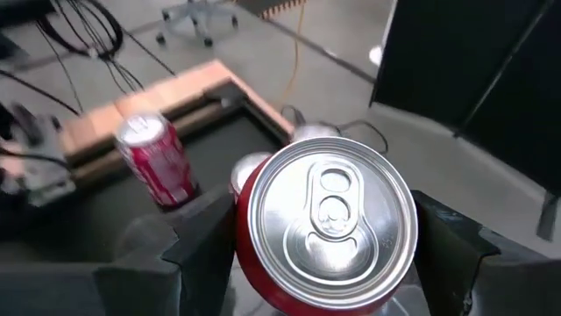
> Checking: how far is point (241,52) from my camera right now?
89.6 inches
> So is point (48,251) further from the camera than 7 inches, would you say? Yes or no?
Yes
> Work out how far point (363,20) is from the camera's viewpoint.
101.6 inches
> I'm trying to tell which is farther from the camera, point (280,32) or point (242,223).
Point (280,32)
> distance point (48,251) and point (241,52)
84.8 inches
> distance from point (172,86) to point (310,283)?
22.0 inches
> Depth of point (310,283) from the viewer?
3.3 inches
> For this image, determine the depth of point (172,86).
22.1 inches
